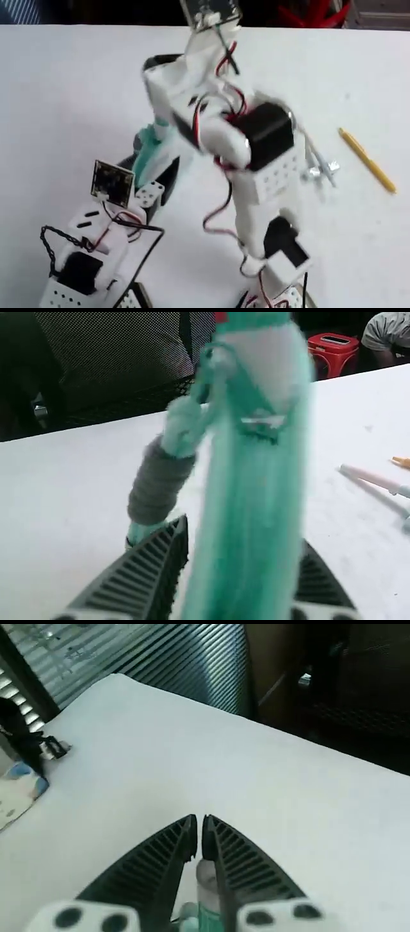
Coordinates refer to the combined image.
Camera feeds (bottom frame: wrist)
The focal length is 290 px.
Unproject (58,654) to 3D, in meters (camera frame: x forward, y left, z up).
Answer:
(0.599, 0.314, 0.254)

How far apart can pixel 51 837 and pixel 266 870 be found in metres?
0.389

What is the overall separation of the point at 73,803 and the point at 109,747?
0.103m

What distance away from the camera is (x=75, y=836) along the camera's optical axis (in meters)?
0.398

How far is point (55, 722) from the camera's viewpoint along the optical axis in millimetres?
502

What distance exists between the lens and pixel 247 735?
1.480ft

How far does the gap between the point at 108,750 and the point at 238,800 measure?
0.734 feet

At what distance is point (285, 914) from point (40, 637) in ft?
2.230

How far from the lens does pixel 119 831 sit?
0.396m

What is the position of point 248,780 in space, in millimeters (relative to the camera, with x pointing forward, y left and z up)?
(415, -55, -3)

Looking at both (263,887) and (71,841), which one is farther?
(71,841)

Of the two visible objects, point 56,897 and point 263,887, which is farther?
point 56,897

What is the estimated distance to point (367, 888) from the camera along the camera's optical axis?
13.41 inches

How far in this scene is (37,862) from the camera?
0.385 m

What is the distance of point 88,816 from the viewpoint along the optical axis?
0.410 m

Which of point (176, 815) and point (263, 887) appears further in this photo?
point (176, 815)

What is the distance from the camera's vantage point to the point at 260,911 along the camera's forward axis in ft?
0.255

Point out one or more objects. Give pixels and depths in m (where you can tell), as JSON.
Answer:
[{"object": "black clip", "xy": [48, 745], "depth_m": 0.464}, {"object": "pouch", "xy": [203, 906]}]
